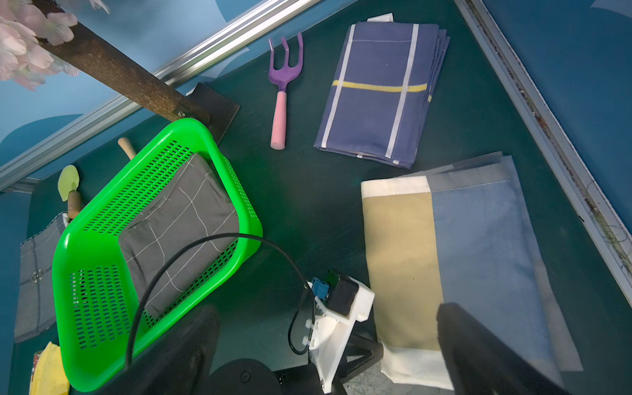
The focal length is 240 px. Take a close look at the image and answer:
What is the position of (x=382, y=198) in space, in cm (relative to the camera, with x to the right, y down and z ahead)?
(10.0, 0.1, 35.1)

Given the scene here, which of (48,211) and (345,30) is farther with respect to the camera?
(48,211)

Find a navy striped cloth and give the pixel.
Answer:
[383, 95]

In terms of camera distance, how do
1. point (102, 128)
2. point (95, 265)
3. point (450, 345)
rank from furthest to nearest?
point (102, 128) > point (95, 265) > point (450, 345)

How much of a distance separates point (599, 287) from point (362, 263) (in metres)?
0.261

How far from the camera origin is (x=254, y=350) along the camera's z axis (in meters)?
0.380

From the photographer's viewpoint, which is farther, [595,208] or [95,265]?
[95,265]

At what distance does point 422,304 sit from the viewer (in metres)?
0.308

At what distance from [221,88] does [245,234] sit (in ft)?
1.162

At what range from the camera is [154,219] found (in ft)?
1.565

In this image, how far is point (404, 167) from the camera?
349mm

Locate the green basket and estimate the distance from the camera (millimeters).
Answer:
[59, 280], 422 millimeters

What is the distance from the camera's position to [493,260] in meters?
0.291

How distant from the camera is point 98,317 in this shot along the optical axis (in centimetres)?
42.8

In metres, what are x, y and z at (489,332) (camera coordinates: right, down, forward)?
(0.053, 0.038, 0.071)

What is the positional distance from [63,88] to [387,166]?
629 millimetres

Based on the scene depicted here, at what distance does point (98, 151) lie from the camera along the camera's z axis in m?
0.626

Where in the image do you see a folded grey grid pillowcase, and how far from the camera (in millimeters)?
(183, 223), 448 millimeters

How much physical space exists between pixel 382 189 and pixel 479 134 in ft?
0.490

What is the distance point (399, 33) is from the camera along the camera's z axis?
0.381m
